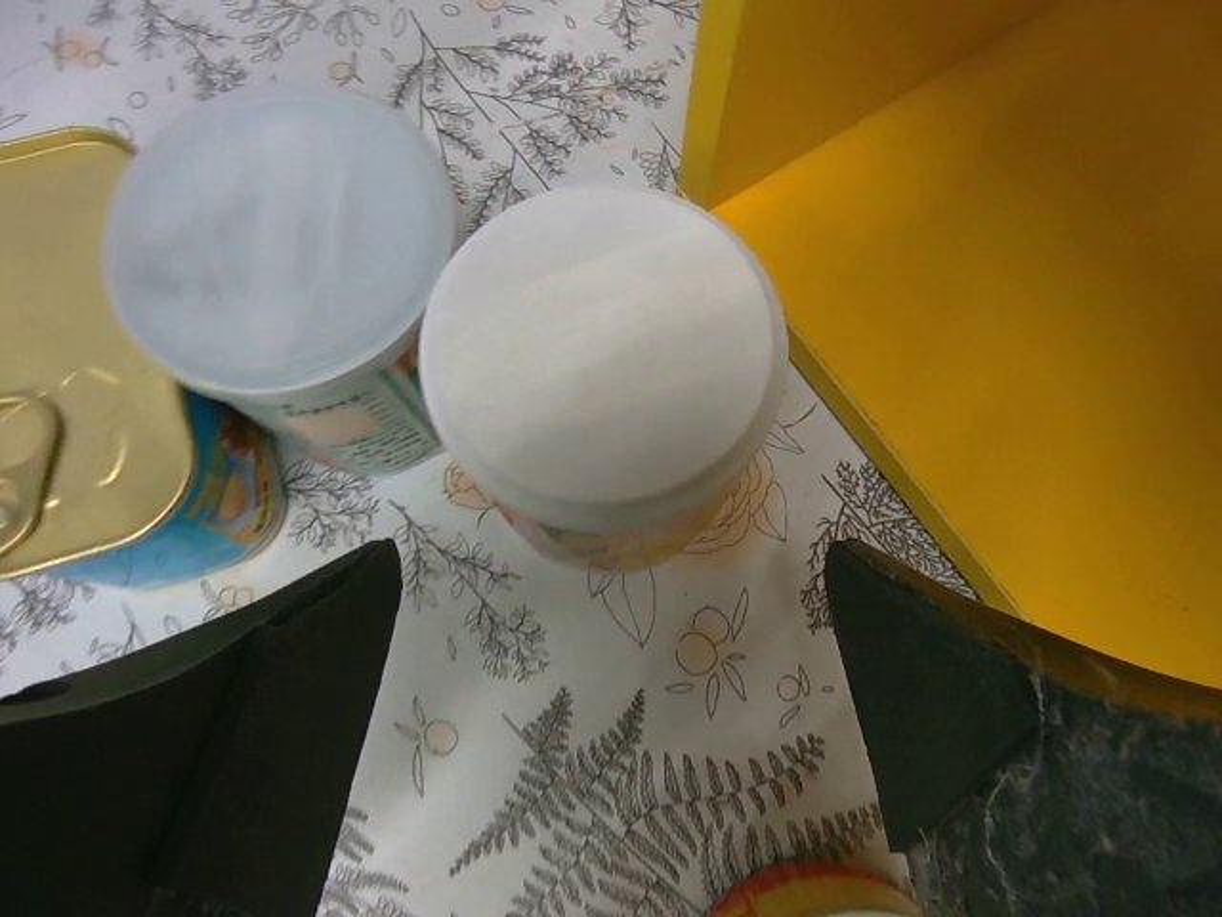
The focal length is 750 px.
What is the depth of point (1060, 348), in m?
0.201
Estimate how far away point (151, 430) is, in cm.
15.2
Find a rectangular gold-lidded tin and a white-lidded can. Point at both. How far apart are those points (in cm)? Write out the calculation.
Rectangular gold-lidded tin: pixel (138, 457), depth: about 15.1 cm
White-lidded can: pixel (281, 228), depth: about 14.3 cm
Offset across the image: about 5.5 cm
Depth offset = 15.1 - 14.3 = 0.8 cm
Total distance = sqrt(offset across the image^2 + depth offset^2) = sqrt(5.5^2 + 0.8^2) = 5.6 cm
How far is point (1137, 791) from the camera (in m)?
0.062
